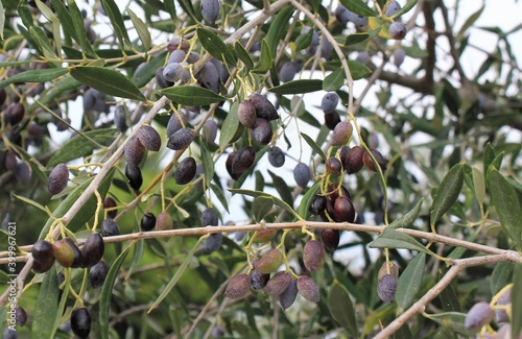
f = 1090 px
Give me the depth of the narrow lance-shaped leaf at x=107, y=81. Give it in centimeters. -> 62.2
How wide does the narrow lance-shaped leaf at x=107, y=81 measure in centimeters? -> 1.3
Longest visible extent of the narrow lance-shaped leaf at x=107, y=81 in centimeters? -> 4.7
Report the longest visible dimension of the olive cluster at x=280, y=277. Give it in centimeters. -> 5.6
